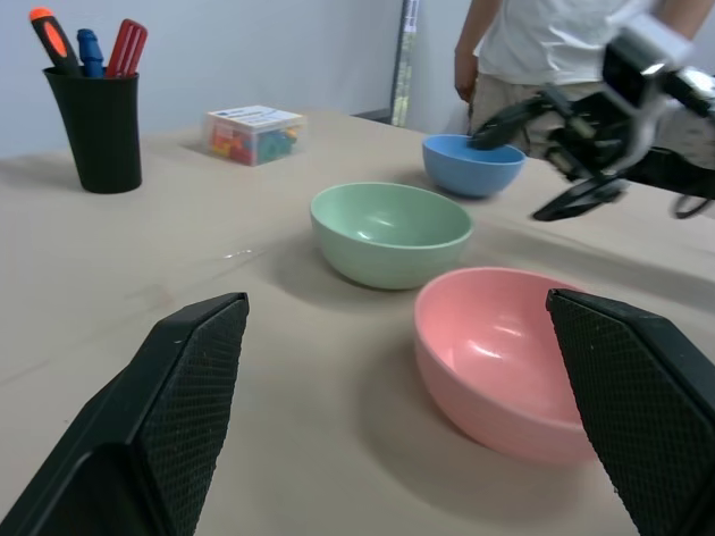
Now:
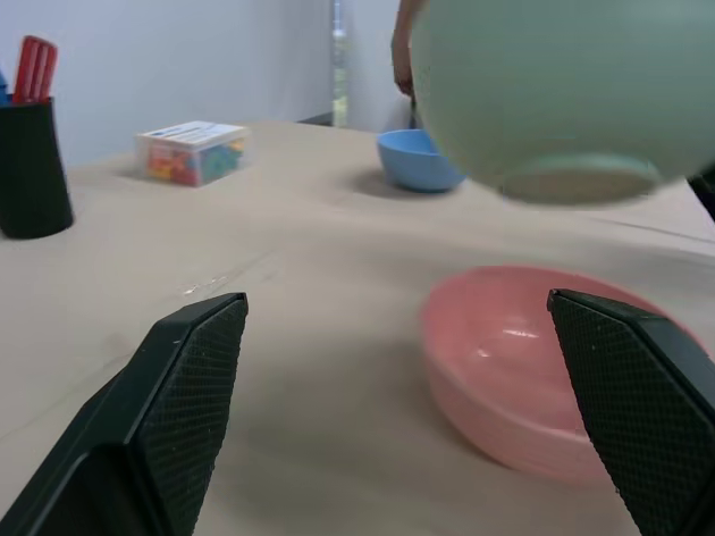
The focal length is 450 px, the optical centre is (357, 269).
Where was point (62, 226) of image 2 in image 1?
[130, 187]
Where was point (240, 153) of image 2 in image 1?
[294, 140]
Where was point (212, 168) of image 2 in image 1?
[267, 151]
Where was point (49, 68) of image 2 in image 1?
[138, 48]
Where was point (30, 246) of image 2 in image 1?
[102, 200]
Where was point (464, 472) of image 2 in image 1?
[432, 437]
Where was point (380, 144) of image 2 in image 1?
[425, 146]
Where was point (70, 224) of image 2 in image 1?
[137, 186]
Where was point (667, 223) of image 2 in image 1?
[696, 256]
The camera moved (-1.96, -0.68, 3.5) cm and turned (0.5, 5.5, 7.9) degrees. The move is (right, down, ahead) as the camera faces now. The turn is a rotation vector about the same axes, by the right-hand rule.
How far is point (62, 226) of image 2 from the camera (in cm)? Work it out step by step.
Match in image 1: (130, 187)
Lens distortion: small
Corrected for the turn = (130, 187) rotated by (-0.5, -5.5, -7.9) degrees = (64, 223)
Parallax in y = 223 - 226 = -3 px, too small to triangulate
Depth: about 43.3 cm
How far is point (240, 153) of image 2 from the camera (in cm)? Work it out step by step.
Match in image 1: (294, 140)
Lens distortion: small
Corrected for the turn = (294, 140) rotated by (-0.5, -5.5, -7.9) degrees = (232, 155)
Parallax in x = 232 - 240 = -8 px, too small to triangulate
Depth: about 62.5 cm
